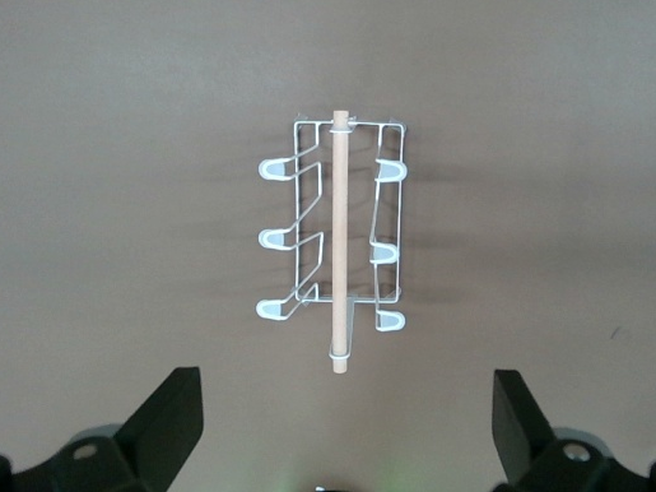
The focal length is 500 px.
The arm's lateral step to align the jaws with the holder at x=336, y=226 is 28 mm to the left.
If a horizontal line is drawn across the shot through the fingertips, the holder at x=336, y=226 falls above it.
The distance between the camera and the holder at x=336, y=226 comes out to 449 mm.
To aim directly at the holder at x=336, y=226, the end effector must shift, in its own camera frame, up.
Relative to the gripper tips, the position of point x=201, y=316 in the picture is higher.
